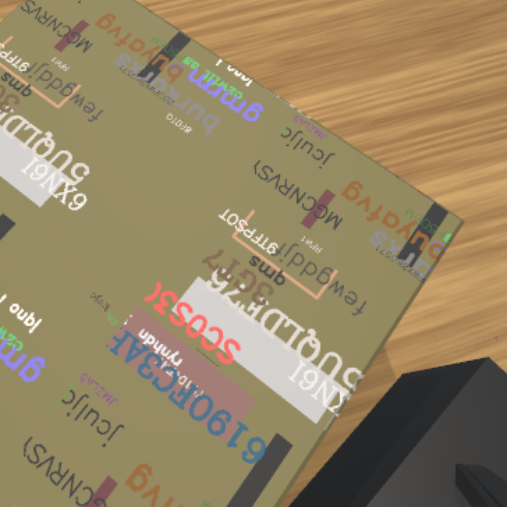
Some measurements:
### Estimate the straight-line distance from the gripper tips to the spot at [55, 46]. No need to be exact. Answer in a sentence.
The spot at [55, 46] sits 8 centimetres from the gripper's fingertips.

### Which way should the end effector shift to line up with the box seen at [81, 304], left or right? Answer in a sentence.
Relative to my fingers, the box seen at [81, 304] is on my left.

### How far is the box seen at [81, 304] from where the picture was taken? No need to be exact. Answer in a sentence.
The distance from the camera to the box seen at [81, 304] comes out to 9 centimetres.

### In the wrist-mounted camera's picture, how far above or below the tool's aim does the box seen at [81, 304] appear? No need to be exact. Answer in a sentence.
In the gripper frame, the vertical correction needed to align with the box seen at [81, 304] is 3 centimetres up.

